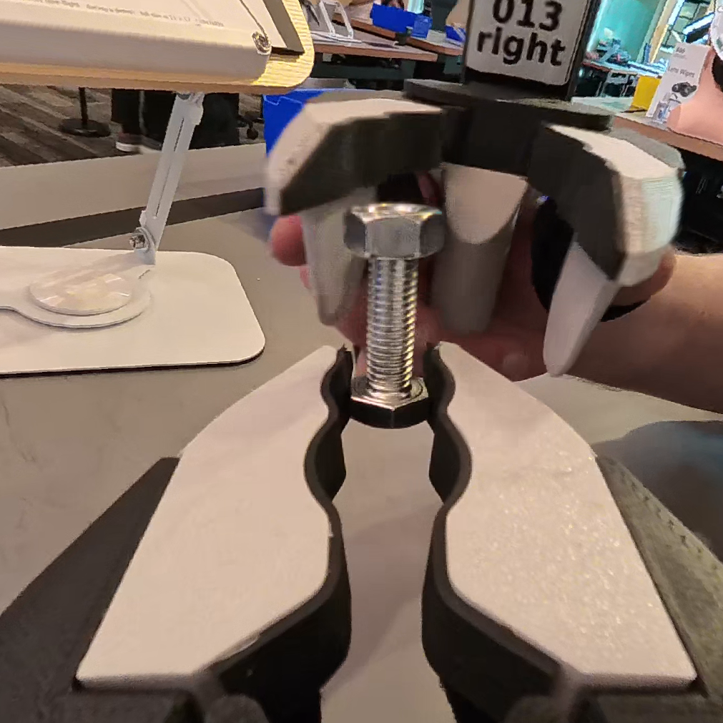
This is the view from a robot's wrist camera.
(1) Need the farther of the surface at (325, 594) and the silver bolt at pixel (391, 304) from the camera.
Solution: The silver bolt at pixel (391, 304).
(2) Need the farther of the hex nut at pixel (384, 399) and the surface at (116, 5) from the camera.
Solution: The surface at (116, 5).
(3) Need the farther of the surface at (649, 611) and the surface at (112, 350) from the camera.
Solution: The surface at (112, 350).
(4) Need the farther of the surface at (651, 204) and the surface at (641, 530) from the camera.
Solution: The surface at (651, 204).
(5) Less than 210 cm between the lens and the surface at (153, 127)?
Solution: No.
